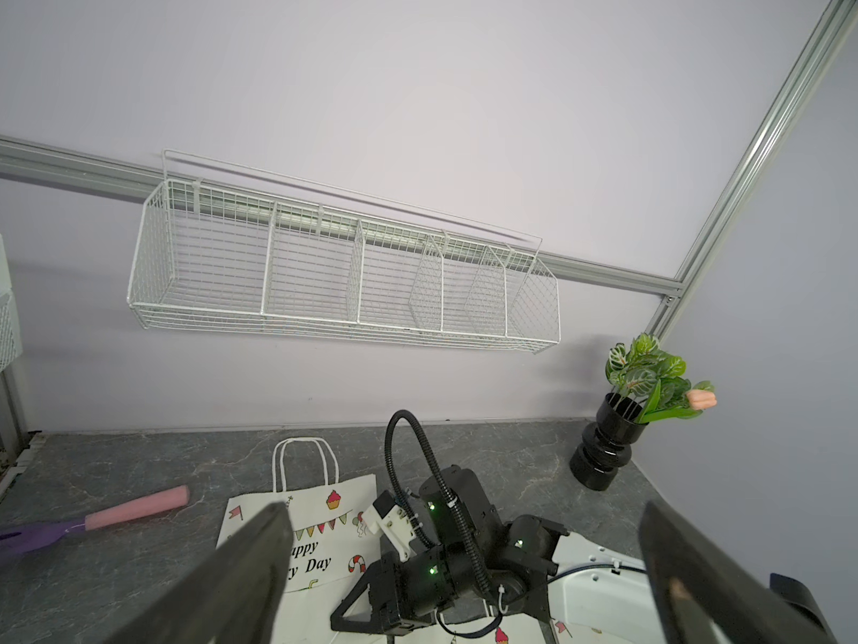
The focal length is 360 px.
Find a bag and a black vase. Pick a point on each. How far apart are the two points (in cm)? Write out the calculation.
Bag: at (333, 553), depth ≈ 51.2 cm
Black vase: at (601, 454), depth ≈ 74.0 cm
Offset across the image ≈ 47.4 cm
Depth offset = 74.0 - 51.2 = 22.8 cm
Distance = sqrt(offset across the image^2 + depth offset^2) = sqrt(47.4^2 + 22.8^2) = 52.6 cm
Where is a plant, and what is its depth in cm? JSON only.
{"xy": [644, 372], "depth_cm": 71.2}
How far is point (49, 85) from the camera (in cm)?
39.7
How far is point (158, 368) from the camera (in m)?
0.571
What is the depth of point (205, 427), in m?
0.633
